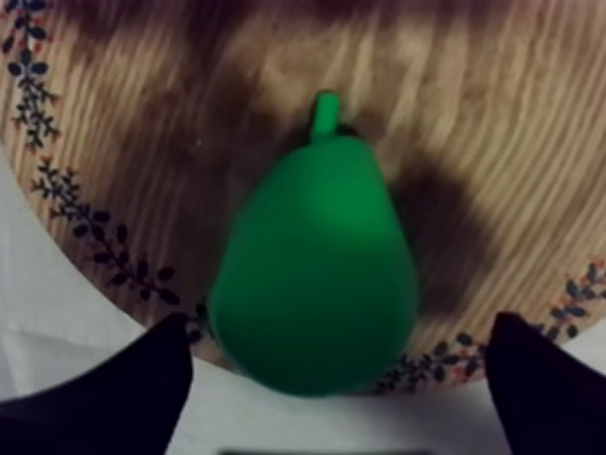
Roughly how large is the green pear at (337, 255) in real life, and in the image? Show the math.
Physical span ≈ 6.8 cm
Opposite edges: (253, 379), (384, 187)
Span in pixels = √((384 − 253)² + (379 − 187)²) = 232 px
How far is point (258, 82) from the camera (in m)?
0.150
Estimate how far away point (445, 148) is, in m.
0.160
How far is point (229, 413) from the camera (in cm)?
20.0
